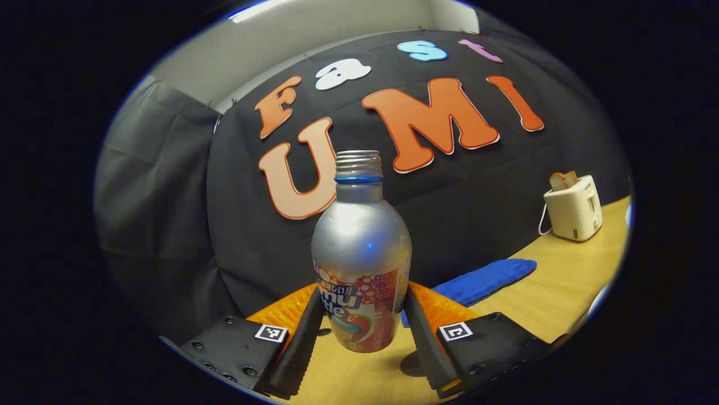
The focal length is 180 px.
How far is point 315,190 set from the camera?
47.7cm

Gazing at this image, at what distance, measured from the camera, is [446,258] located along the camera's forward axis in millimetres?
421

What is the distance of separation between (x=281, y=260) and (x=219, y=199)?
14.77 inches

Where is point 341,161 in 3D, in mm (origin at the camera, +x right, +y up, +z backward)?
(-9, 27, -93)

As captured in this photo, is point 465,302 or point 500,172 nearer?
point 465,302

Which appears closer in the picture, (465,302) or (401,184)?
(465,302)

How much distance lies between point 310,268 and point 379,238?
440mm

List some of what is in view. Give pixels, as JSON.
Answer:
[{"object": "silver water bottle", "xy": [362, 247]}]

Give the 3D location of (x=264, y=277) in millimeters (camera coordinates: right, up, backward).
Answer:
(-295, -254, -467)

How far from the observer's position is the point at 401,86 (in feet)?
1.542

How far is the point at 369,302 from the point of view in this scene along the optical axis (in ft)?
0.302

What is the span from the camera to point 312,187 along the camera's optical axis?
1.588ft

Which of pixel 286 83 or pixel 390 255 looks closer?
pixel 390 255

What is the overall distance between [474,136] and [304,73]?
760 millimetres

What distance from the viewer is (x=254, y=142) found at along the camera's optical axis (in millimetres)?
564

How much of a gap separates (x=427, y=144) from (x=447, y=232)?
0.878 feet

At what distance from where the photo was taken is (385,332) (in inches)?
4.24

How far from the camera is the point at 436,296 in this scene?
0.101m
